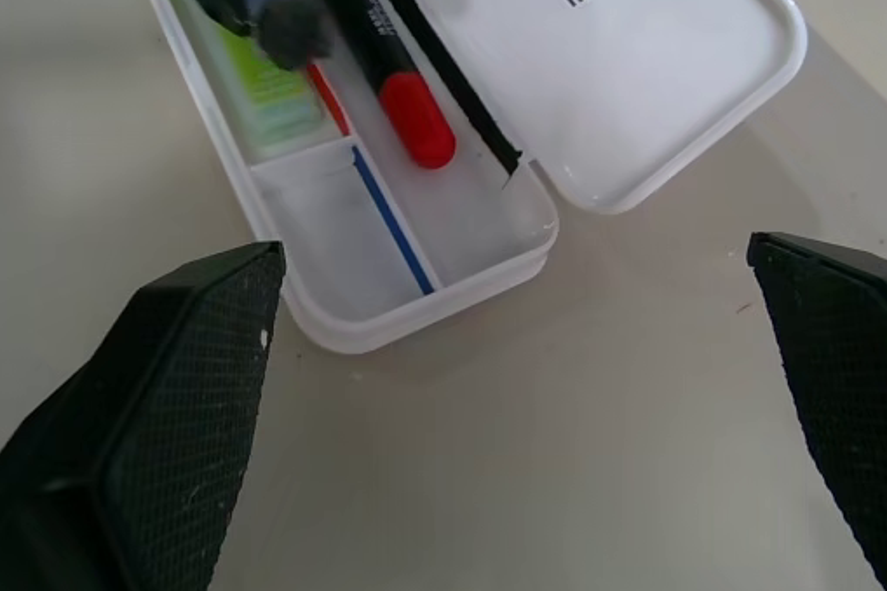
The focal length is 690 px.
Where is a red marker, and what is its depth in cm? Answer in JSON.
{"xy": [382, 56], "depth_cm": 24.2}
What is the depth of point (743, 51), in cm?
19.8
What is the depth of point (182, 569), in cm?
6.6
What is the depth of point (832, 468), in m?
0.08
